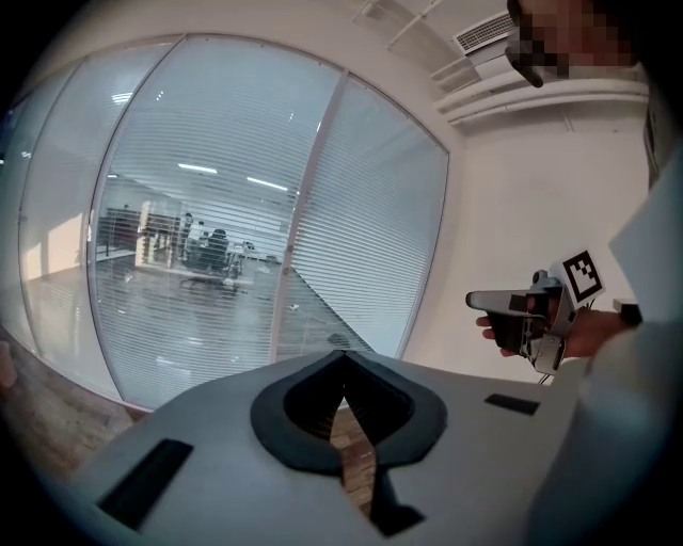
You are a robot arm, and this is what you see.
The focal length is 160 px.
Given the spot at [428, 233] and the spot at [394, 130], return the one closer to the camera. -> The spot at [394, 130].
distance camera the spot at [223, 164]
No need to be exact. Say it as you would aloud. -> Fifty-two centimetres.
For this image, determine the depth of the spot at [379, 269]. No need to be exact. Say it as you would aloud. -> One hundred one centimetres.
